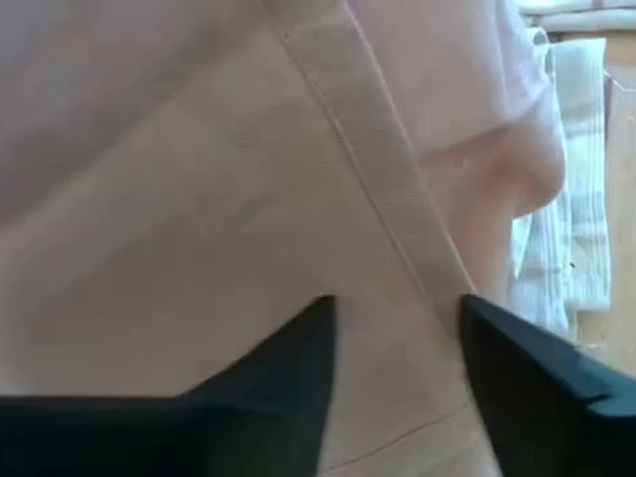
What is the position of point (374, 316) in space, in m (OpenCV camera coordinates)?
(0.016, 0.022, 0.121)

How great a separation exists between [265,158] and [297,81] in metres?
0.018

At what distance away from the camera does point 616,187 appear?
8.40 inches

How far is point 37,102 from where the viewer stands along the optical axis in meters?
0.096

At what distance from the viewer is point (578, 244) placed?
19.8cm

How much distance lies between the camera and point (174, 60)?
92 millimetres

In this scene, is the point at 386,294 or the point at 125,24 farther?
the point at 386,294

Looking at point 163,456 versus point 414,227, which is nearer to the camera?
point 163,456

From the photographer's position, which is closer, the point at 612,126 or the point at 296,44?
the point at 296,44

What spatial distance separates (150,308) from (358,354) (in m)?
0.059

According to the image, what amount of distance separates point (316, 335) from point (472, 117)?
62 mm

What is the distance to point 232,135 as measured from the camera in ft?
0.314

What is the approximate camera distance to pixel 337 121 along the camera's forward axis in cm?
9.1

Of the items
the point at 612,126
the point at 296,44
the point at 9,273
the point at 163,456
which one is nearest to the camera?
the point at 163,456

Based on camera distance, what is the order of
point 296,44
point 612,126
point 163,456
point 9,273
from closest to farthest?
point 163,456 → point 296,44 → point 9,273 → point 612,126

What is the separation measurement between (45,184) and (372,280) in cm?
8.2

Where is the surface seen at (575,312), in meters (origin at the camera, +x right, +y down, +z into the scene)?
(0.115, 0.033, 0.182)

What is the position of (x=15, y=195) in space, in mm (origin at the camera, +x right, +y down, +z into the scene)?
(-70, -10, 104)

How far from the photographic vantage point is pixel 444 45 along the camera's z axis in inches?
3.67

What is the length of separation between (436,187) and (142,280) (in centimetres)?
7.6

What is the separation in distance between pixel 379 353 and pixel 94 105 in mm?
97

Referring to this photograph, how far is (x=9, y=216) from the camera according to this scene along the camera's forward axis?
0.347ft

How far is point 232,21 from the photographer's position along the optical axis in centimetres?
8.8
